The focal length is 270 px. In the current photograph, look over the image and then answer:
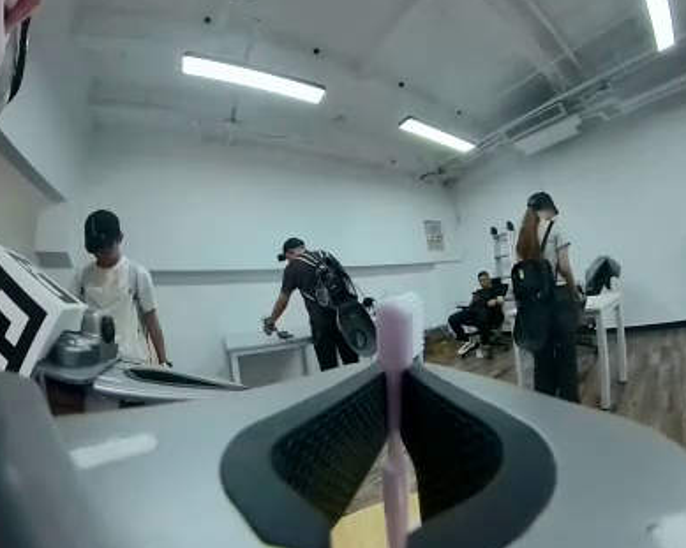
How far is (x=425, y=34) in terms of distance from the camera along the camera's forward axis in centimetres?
185.8

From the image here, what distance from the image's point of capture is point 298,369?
10.538 ft

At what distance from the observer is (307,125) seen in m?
3.148

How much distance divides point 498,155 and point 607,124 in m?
1.822

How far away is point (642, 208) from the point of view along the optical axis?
1.857 meters

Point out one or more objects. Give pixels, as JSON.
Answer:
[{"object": "toothbrush", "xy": [394, 411]}]

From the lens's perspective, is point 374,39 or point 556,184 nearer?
point 374,39

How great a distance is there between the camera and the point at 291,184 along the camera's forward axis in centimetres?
342.7

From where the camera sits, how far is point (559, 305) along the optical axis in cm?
120.9

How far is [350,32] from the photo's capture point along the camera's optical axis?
1.881 metres

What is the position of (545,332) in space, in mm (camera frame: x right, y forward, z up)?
(1106, 1220, -361)

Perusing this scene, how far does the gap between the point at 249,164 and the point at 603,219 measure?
4602 mm

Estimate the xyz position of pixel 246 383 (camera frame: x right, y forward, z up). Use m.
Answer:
(-1.097, 2.941, -1.216)

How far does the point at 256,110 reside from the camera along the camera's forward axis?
2.782m

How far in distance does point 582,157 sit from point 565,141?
14.67 inches

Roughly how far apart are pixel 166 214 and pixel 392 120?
298.6cm

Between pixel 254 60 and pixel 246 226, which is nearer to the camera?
pixel 254 60

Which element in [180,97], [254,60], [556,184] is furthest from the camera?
[556,184]
